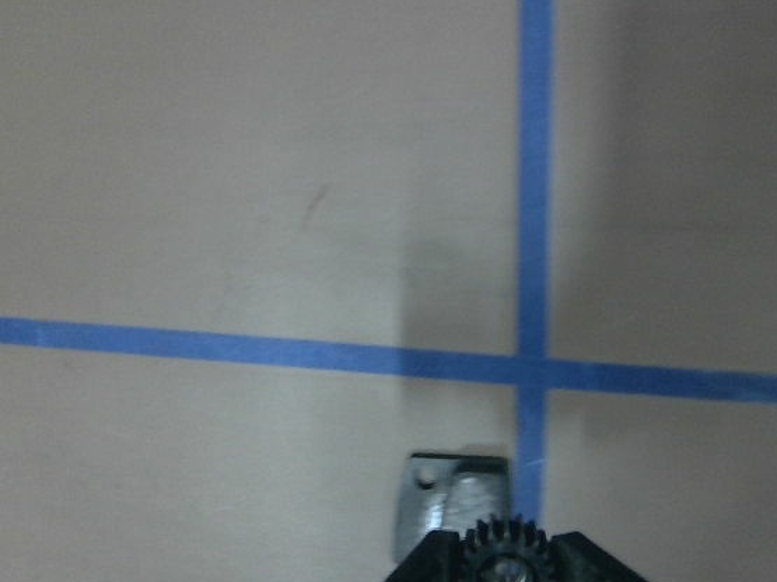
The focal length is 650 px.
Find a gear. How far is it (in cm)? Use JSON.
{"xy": [508, 581], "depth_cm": 13.7}
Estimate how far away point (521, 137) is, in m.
0.18
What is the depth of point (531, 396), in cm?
19.5
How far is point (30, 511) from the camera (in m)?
0.22
